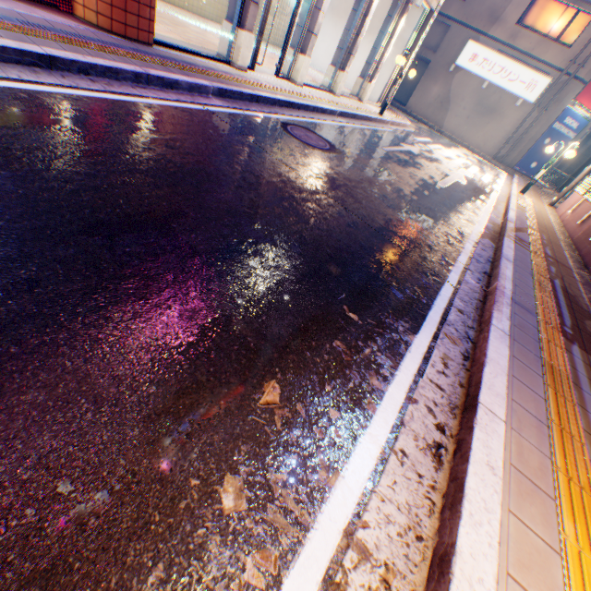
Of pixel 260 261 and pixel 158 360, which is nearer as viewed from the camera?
pixel 158 360

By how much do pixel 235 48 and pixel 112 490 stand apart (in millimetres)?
9783

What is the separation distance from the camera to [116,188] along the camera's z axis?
9.05ft

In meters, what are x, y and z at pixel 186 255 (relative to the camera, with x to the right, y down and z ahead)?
(-0.92, -0.34, 2.50)

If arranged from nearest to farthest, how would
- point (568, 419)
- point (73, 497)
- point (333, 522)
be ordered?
point (73, 497) < point (333, 522) < point (568, 419)

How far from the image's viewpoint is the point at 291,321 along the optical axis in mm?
2428

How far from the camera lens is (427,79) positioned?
22969mm

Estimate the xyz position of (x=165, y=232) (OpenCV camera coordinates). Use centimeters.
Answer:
(-114, -56, 260)

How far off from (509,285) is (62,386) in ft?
17.4

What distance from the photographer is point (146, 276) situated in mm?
2174

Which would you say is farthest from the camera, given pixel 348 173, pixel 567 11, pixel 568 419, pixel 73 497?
pixel 567 11

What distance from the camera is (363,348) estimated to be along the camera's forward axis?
2.54m

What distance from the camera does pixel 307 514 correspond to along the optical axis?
151 cm

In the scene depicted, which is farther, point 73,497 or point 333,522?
point 333,522

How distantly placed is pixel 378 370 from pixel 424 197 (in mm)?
6026

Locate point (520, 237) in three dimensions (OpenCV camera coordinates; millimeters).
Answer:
(5368, -1378, 7055)

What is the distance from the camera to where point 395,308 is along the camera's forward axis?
317 cm

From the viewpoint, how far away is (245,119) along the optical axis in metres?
5.85

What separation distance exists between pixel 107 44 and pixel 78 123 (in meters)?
3.04

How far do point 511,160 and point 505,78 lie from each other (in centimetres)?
541

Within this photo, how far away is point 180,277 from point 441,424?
231 cm

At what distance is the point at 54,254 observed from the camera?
2.00 m

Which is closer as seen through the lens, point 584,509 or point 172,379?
point 172,379
